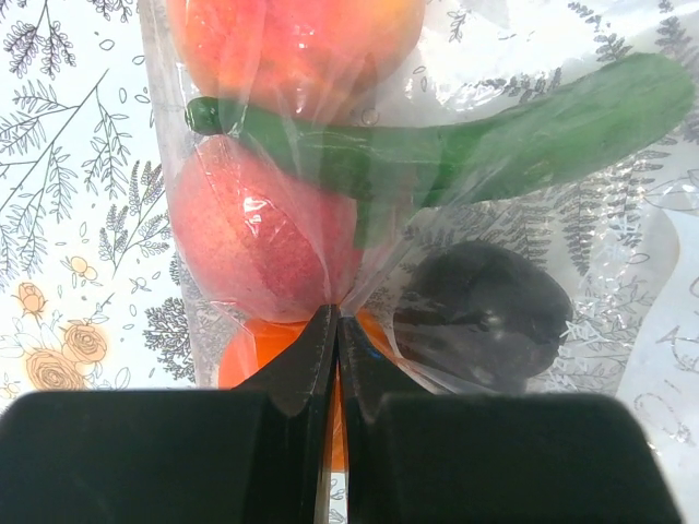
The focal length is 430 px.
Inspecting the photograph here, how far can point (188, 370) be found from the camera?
0.813 ft

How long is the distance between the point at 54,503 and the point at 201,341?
21.9 centimetres

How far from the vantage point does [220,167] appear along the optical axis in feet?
0.477

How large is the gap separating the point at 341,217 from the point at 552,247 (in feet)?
0.323

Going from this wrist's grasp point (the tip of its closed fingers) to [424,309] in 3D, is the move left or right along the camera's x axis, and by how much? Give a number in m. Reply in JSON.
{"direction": "right", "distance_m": 0.041}

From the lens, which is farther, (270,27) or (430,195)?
(430,195)

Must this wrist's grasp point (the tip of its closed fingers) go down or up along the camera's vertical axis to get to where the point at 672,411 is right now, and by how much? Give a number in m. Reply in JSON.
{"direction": "down", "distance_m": 0.053}

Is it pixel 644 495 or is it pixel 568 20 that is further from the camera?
pixel 568 20

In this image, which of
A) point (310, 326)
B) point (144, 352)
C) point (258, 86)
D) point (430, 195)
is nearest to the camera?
point (310, 326)

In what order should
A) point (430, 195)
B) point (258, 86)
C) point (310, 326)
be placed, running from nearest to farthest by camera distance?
point (310, 326) → point (258, 86) → point (430, 195)

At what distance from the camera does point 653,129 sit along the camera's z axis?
0.159 metres

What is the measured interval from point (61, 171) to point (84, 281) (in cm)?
6.0

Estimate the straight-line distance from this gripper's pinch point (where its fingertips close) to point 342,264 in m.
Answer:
0.019

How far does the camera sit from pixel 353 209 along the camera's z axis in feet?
0.510

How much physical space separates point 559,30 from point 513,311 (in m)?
0.115

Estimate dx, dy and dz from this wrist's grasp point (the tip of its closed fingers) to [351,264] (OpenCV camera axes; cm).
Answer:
(0.5, -1.8, 0.5)

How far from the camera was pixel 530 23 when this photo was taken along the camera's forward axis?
0.155 m

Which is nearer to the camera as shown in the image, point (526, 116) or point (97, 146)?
point (526, 116)

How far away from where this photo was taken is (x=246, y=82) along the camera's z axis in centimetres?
14.4

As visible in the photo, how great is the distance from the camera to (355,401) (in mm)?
71

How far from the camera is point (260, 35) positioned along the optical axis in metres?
0.140

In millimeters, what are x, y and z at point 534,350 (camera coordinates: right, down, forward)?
(91, 40, 200)

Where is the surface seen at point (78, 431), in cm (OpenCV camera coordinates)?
(-1.9, 1.2, 3.1)

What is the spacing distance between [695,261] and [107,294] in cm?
28.5

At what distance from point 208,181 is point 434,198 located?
8.7 centimetres

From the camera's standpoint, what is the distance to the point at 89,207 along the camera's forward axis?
0.710 ft

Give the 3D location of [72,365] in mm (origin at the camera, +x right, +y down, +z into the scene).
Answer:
(-166, 61, 262)
